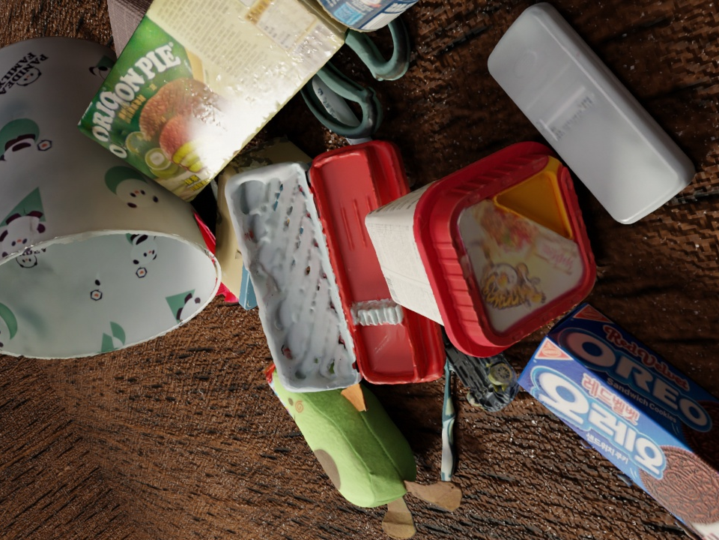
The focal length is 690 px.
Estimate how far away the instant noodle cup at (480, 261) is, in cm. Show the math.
Edges: (393, 299), (579, 210)
True span ≈ 14.0 cm
Apparent span = √((579 - 393)² + (299 - 210)²) = 206 px
Distance from the camera = focal length × true span / apparent span = 690 × 14.0 / 206 = 46.9 cm
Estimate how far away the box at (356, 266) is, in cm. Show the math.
Edges: (348, 147), (409, 384)
True span ≈ 20.4 cm
Apparent span = √((409 - 348)² + (384 - 147)²) = 245 px
Distance from the camera = focal length × true span / apparent span = 690 × 20.4 / 245 = 57.5 cm
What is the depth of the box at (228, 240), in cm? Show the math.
Edges: (287, 140), (226, 301)
True span ≈ 17.0 cm
Apparent span = √((287 - 226)² + (301 - 140)²) = 172 px
Distance from the camera = focal length × true span / apparent span = 690 × 17.0 / 172 = 68.2 cm
